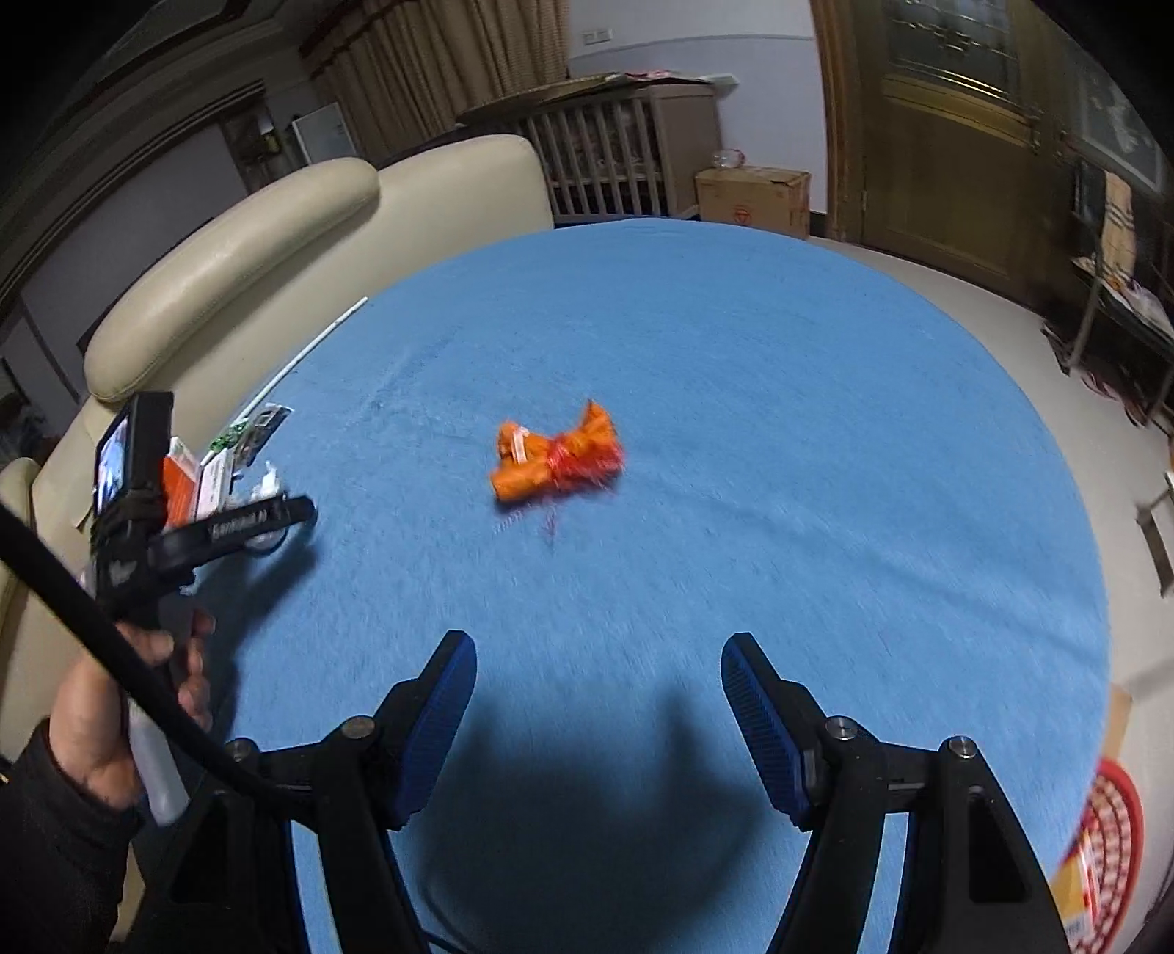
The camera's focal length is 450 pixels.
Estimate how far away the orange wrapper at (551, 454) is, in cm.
23.4
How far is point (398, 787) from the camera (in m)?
0.063
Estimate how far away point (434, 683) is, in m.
0.090
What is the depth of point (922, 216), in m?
1.384
